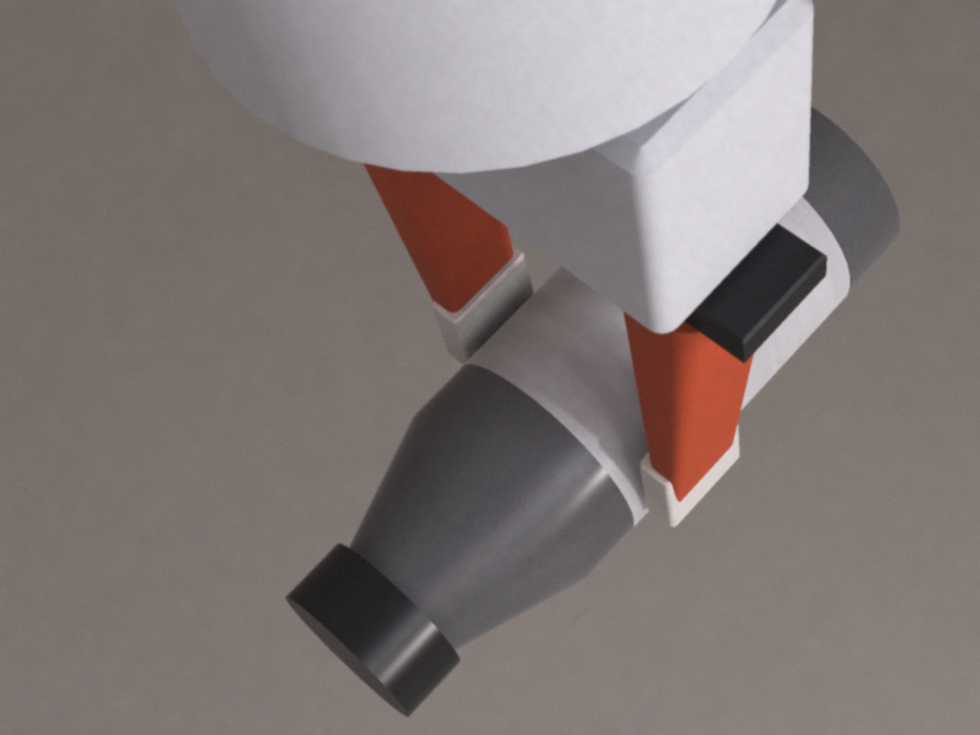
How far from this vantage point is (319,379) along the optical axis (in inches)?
33.83

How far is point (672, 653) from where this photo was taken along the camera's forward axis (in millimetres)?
727

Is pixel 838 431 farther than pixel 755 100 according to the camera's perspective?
Yes

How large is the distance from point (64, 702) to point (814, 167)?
19.38 inches

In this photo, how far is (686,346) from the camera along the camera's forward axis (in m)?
0.232

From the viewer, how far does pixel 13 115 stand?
104.3 cm

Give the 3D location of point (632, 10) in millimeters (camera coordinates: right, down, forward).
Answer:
(14, -35, 168)

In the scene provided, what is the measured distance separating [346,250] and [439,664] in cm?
65.8

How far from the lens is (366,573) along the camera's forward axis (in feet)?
0.959

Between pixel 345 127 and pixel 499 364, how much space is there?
0.124m

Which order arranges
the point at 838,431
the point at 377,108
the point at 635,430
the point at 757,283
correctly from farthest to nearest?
the point at 838,431, the point at 635,430, the point at 757,283, the point at 377,108

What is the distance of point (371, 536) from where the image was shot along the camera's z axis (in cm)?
29.8

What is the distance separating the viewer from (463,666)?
0.722m

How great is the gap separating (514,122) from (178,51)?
0.959m

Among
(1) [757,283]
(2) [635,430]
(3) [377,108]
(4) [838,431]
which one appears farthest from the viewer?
(4) [838,431]

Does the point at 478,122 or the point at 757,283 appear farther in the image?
the point at 757,283

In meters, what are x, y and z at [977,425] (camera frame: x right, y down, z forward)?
(0.235, 0.028, 0.832)

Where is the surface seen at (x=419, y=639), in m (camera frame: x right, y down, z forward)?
(-0.012, 0.046, 0.291)

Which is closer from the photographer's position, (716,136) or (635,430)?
(716,136)

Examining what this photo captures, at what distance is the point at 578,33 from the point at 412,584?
0.474 feet

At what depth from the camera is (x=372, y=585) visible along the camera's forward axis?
29.1 cm

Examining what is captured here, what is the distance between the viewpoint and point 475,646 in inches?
28.73
